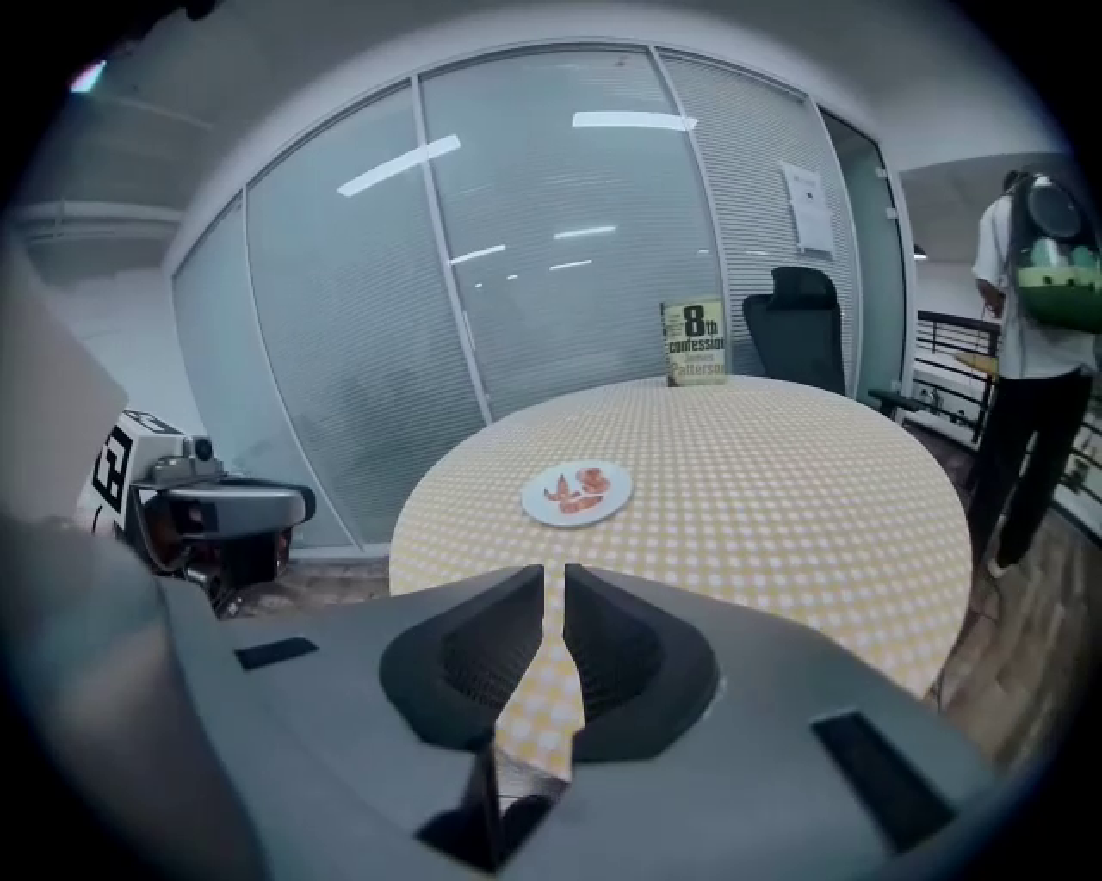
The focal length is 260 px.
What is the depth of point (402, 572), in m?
0.274
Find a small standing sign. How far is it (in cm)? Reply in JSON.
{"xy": [694, 346], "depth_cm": 67.1}
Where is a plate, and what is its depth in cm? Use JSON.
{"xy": [577, 491], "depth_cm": 35.2}
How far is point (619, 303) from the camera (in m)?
0.930
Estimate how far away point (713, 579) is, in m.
0.189
